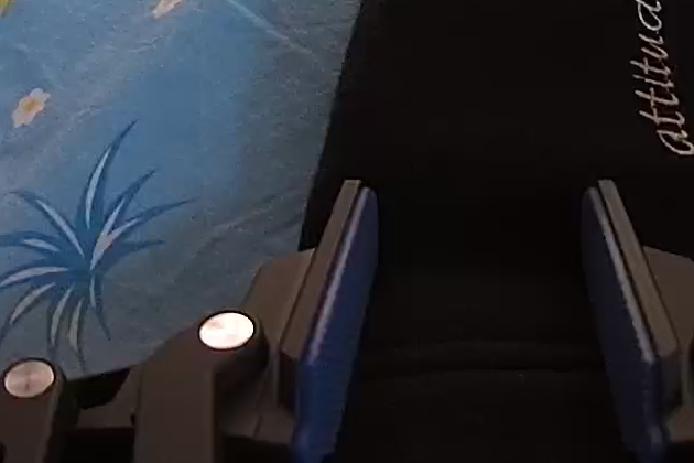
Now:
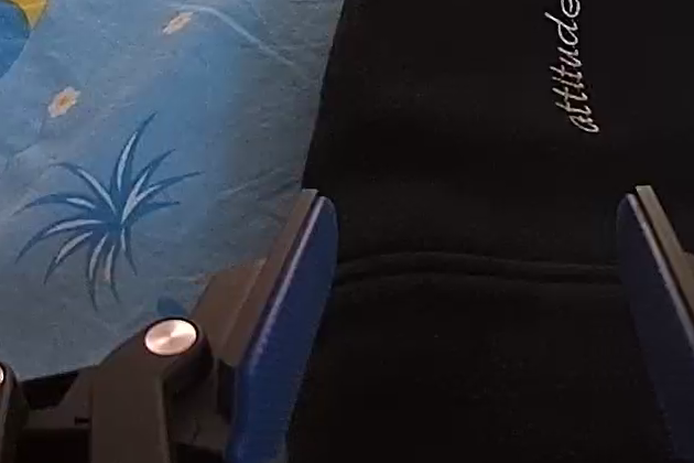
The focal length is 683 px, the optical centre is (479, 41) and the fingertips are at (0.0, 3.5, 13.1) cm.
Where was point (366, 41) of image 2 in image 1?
[398, 22]
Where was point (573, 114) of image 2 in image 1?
[661, 126]
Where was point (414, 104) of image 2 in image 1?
[461, 120]
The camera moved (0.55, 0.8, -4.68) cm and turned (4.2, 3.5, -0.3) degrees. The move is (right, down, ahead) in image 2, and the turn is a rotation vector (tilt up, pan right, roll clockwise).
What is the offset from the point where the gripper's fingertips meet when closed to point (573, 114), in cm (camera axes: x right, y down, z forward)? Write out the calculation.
In image 1: (661, 126)
Lens distortion: small
Without the rotation = (661, 126) rotated by (-4.2, -3.5, 0.3) degrees = (618, 177)
Shift in y = 177 − 114 = 63 px
Pixels from centre = 177 − 41 = 136 px
Depth = (focal length × move down − pixels from centre × move ahead) ÷ shift = (683 × 0.8 − 136 × (-4.68)) ÷ 63 = (546.4 − (-636.48)) ÷ 63 = 1182.88 ÷ 63 = 18.8 cm
Right of the camera = (x − centre x) × depth ÷ focal length = (573 − 479) × 18.8 ÷ 683 = 2.6 cm
Down from the camera = (y − centre y) × depth ÷ focal length = (114 − 41) × 18.8 ÷ 683 = 2.0 cm
Offset = (right, down, depth) − fingertips = (2.6, 2.0, 18.8) − (0.0, 3.5, 13.1) = (2.6, -1.5, 5.7) cm
Between the fingers? no
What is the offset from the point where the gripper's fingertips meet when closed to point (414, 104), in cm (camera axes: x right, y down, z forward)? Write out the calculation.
In image 1: (461, 120)
Lens distortion: small
Without the rotation = (461, 120) rotated by (-4.2, -3.5, 0.3) degrees = (418, 171)
Shift in y = 171 − 104 = 67 px
Pixels from centre = 171 − 41 = 130 px
Depth = (focal length × move down − pixels from centre × move ahead) ÷ shift = (683 × 0.8 − 130 × (-4.68)) ÷ 67 = (546.4 − (-608.4)) ÷ 67 = 1154.8 ÷ 67 = 17.2 cm
Right of the camera = (x − centre x) × depth ÷ focal length = (414 − 479) × 17.2 ÷ 683 = -1.6 cm
Down from the camera = (y − centre y) × depth ÷ focal length = (104 − 41) × 17.2 ÷ 683 = 1.6 cm
Offset = (right, down, depth) − fingertips = (-1.6, 1.6, 17.2) − (0.0, 3.5, 13.1) = (-1.6, -1.9, 4.1) cm
Between the fingers? no
